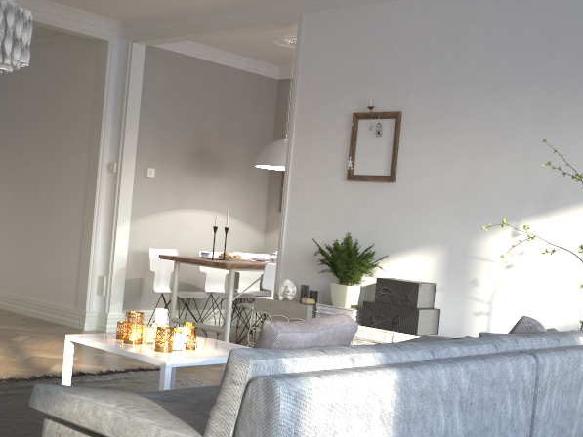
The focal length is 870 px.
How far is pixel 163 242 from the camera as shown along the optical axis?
8335 millimetres

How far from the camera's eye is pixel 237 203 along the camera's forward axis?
29.8 ft

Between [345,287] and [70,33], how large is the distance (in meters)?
3.61

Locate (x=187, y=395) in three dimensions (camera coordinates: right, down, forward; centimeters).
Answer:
(-38, 65, 314)

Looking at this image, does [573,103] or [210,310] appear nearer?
[573,103]

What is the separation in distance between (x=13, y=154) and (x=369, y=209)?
440cm

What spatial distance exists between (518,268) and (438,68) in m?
1.39

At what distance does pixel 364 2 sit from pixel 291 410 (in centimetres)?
429

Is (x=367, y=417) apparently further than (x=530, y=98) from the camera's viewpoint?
No

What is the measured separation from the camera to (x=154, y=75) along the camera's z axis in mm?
8133

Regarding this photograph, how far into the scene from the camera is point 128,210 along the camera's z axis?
779 cm

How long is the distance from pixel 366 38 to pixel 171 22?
80.9 inches

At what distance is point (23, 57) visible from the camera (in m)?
4.15

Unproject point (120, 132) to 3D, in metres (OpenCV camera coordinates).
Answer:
(-1.54, -0.78, 7.74)

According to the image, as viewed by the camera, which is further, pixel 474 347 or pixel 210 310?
pixel 210 310

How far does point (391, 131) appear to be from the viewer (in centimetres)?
583

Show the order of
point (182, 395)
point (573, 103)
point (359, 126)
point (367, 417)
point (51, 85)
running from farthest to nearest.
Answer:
point (51, 85)
point (359, 126)
point (573, 103)
point (182, 395)
point (367, 417)

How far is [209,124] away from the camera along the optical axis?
870cm

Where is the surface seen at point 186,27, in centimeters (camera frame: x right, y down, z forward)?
(-88, -159, 723)

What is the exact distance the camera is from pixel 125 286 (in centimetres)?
801

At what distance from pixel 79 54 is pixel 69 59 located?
0.16m

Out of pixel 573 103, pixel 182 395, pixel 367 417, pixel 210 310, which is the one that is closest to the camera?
pixel 367 417

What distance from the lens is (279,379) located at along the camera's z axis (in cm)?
225
